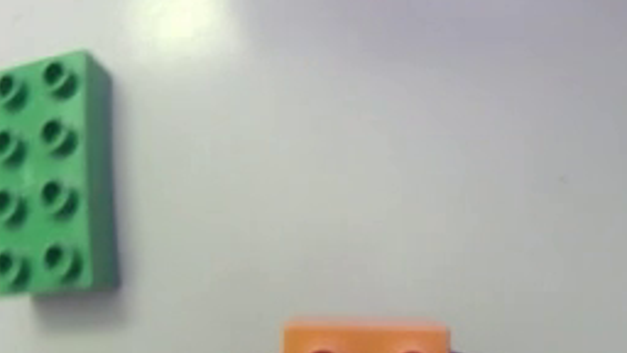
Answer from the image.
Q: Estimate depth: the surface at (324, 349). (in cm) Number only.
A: 10.0
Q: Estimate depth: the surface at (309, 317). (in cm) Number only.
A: 14.4
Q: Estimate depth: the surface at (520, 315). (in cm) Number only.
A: 14.1
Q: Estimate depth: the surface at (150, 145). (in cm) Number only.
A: 15.4
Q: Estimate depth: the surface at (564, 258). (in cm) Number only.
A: 14.3
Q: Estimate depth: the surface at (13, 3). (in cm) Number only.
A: 16.6
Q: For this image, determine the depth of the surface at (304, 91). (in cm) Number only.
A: 15.5
